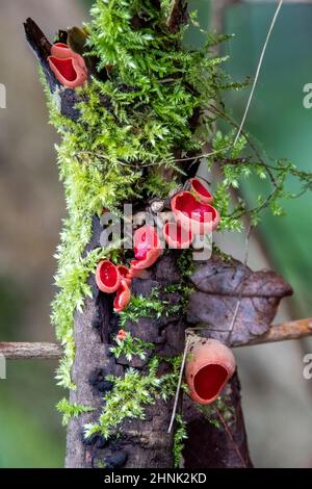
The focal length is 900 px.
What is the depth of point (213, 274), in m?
0.48
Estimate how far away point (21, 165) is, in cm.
61.8
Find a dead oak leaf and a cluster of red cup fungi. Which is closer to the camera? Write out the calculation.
Dead oak leaf: at (227, 297), depth: about 47.9 cm
Cluster of red cup fungi: at (151, 243), depth: about 38.5 cm
Compare the depths: 38.5 < 47.9
Closer to the camera: cluster of red cup fungi
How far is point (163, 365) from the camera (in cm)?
39.3
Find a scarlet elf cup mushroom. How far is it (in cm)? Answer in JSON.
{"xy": [208, 368], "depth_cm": 40.9}
